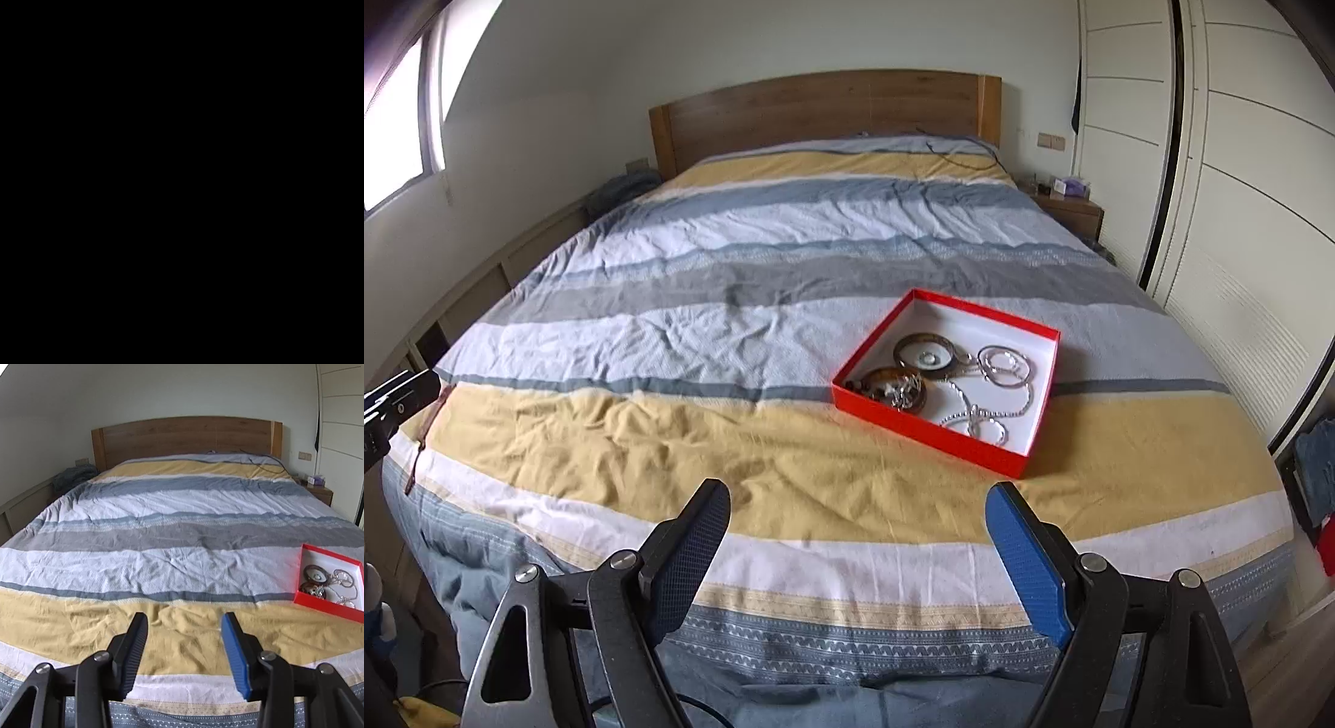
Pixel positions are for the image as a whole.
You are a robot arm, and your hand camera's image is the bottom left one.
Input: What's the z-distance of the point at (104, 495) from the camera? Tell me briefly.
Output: The point at (104, 495) sits 115.6cm from the camera.
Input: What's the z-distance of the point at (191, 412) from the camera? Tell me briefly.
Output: The point at (191, 412) sits 163.9cm from the camera.
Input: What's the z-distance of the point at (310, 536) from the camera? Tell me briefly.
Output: The point at (310, 536) sits 61.1cm from the camera.
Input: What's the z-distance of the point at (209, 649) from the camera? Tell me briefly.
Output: The point at (209, 649) sits 31.0cm from the camera.
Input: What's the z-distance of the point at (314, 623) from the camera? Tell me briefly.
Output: The point at (314, 623) sits 33.0cm from the camera.
